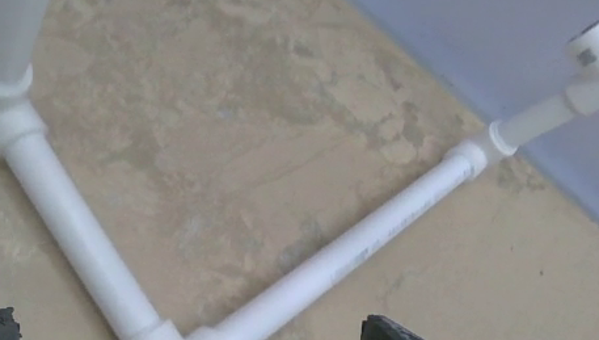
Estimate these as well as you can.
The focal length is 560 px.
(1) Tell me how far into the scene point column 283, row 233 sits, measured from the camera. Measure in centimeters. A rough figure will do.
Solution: 41 cm
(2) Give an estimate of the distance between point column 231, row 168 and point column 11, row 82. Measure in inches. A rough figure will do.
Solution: 6 in
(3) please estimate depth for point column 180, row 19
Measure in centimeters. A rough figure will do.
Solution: 44 cm
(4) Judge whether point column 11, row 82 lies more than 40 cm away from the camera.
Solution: no
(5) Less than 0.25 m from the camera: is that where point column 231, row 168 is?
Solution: no
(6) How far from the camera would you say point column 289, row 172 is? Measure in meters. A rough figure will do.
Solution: 0.43 m
